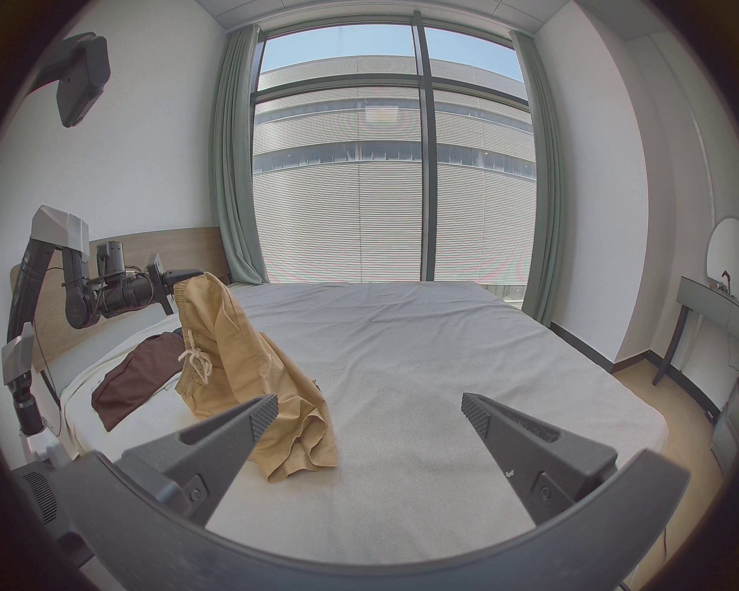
Who is nearer to the camera, the spot at (385, 469) or the spot at (320, 315)? Answer: the spot at (385, 469)
Say how far the spot at (371, 357) is from the spot at (316, 184). [m] Answer: 1.36 m
Between the spot at (371, 357) and the spot at (417, 190), which is further from where the shot was taken? Answer: the spot at (417, 190)
i need the depth for the spot at (316, 184)
[m] Answer: 1.37 m
Report the point-to-point distance between the spot at (417, 190) and the spot at (372, 187). [m] Answer: 0.35 m
What's the camera's distance to the spot at (347, 263) (m)? Answer: 1.56 m
From where this photo was taken, how far away is the spot at (372, 187) (m)? Answer: 1.41 m
